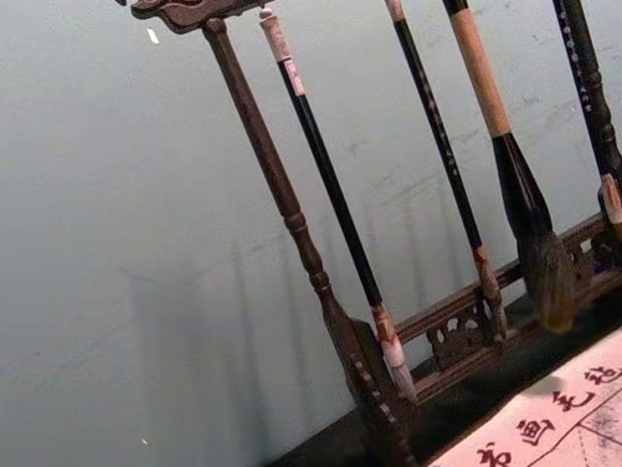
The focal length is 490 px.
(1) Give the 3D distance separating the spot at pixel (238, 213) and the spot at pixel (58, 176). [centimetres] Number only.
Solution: 13
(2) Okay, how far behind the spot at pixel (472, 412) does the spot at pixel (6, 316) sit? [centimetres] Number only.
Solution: 5
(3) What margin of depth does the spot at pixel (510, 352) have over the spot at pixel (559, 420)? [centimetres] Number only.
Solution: 5
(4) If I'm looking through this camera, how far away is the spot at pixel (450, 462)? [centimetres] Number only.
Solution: 26
